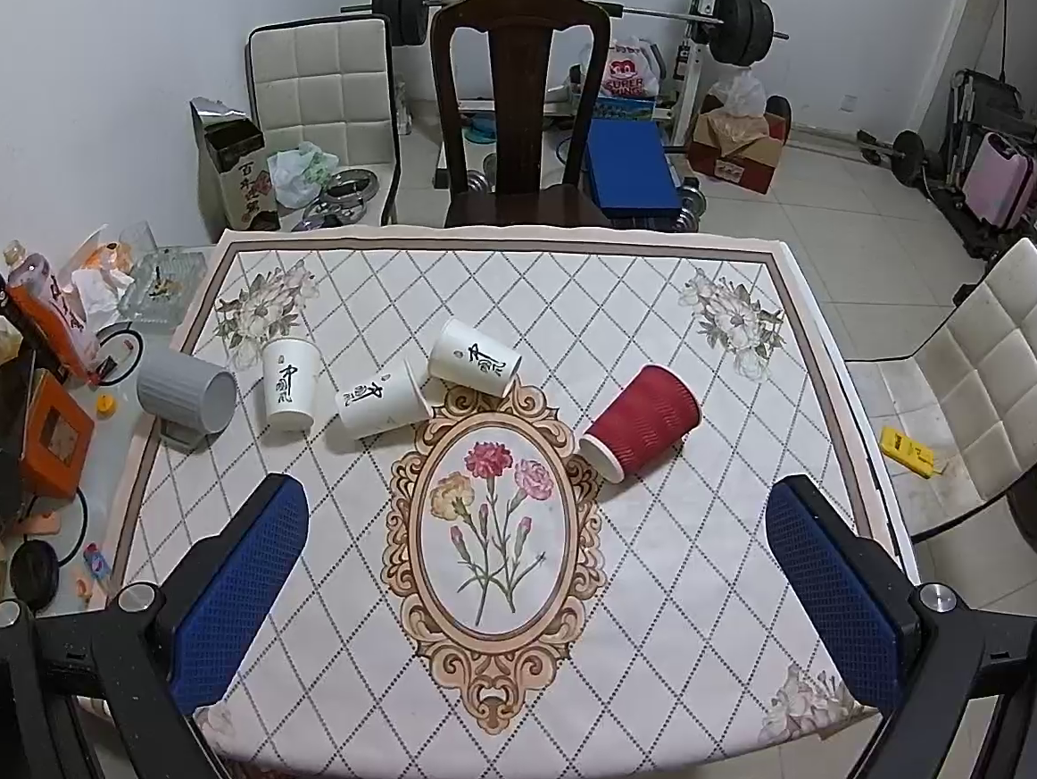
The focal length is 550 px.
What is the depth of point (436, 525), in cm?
51.3
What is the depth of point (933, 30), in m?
2.051
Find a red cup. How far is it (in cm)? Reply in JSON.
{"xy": [642, 425], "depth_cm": 52.6}
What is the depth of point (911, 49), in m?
2.158
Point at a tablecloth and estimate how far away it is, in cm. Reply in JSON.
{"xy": [684, 608], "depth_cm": 46.5}
